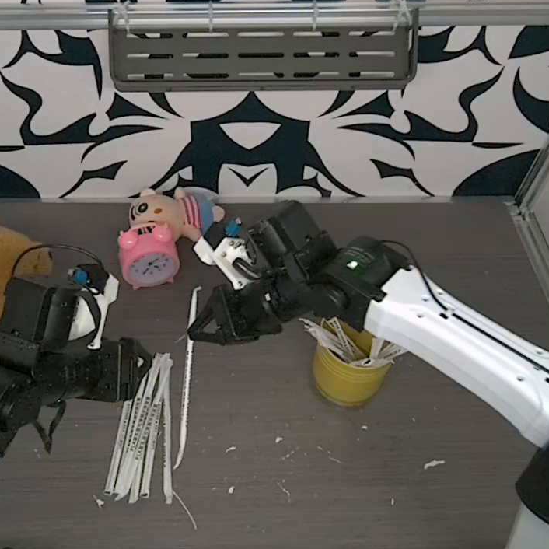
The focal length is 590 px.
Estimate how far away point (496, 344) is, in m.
0.50
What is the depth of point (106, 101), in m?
1.09
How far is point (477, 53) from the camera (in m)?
1.02
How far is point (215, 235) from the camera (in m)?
0.71
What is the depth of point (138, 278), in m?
1.07
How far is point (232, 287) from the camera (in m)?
0.68
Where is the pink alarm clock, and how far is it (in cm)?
(148, 253), 104.3 cm
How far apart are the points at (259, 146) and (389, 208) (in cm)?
31.8
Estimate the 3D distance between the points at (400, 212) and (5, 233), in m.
0.79
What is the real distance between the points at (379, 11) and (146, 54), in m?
0.40
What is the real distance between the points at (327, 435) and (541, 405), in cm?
49.6
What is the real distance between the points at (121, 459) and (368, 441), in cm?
38.1
